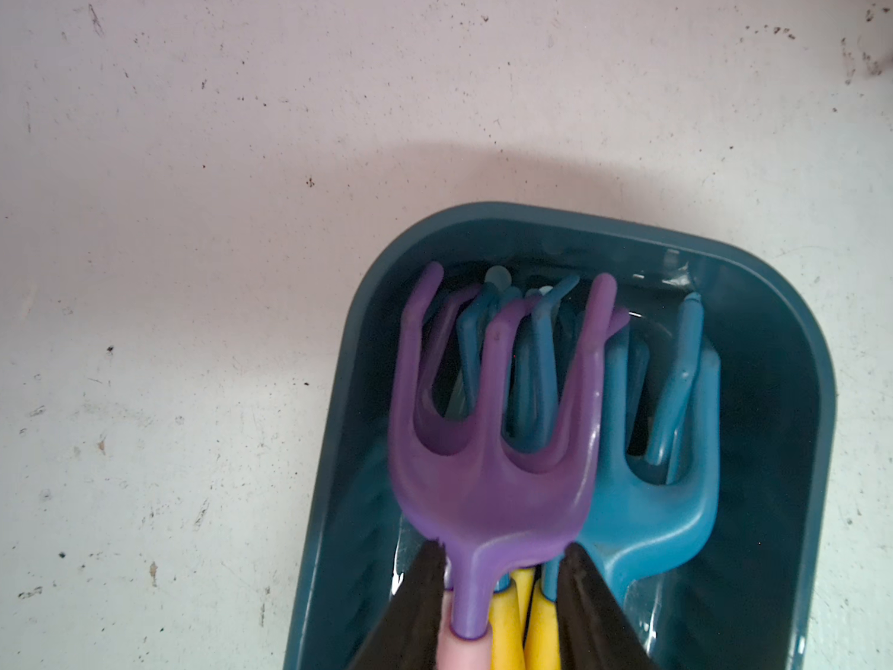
(1) How far does the purple rake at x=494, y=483 lie from the point of view of this shot? Roughly is fine.
Solution: 5 inches.
